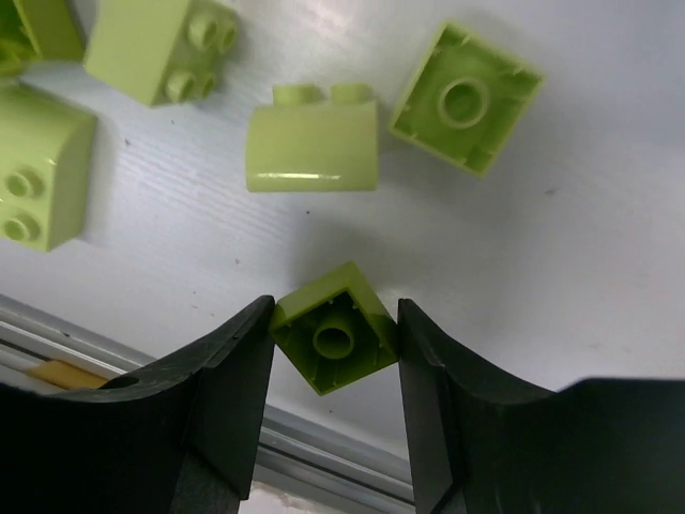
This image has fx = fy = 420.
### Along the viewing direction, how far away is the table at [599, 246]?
Maybe 15.0 cm.

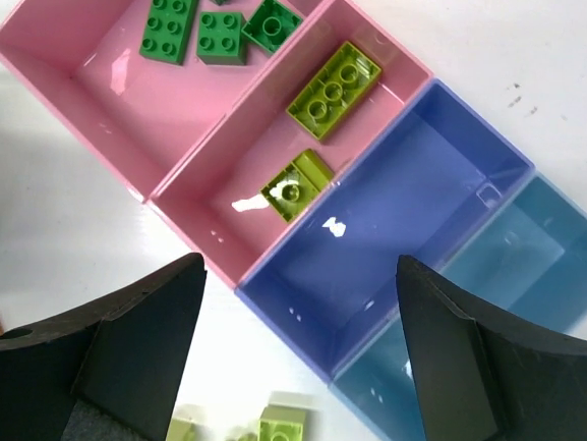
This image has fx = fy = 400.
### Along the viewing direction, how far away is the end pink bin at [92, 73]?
Maybe 31.9 cm.

